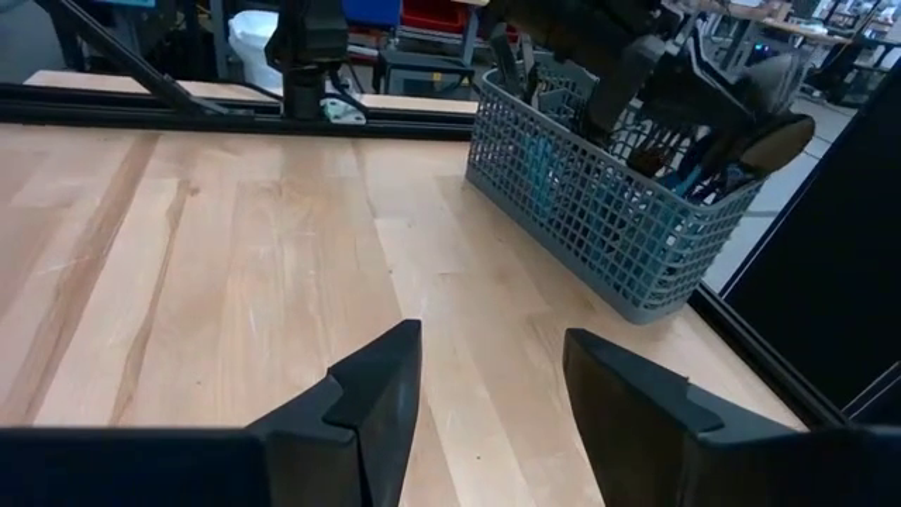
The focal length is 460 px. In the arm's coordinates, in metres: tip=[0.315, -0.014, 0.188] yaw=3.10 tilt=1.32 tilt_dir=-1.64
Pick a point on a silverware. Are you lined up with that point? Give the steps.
Silverware: at (711, 148)
Where the gripper would land if lowered vertically: below the image
Gap right in the image ≈ 0.193 m
Gap up in the image ≈ 0.258 m
Image right, in the arm's axes = (cos(yaw), sin(yaw)) = (cos(3.10), sin(3.10)) = (-0.999, 0.042)
Image up, in the arm's axes = (-sin(yaw), cos(yaw)) = (-0.042, -0.999)
Move = gap right * image right + gap up * image up = 0.193 * (-0.999, 0.042) + 0.258 * (-0.042, -0.999) = (-0.204, -0.250) m
Target = tip + move = (0.315, -0.014) + (-0.204, -0.250) = (0.111, -0.264) m
Distance to move = sqrt((-0.204)^2 + (-0.250)^2) = 0.323 m
Lined up (within 0.02 m)? 0.323 >= 0.02, so no
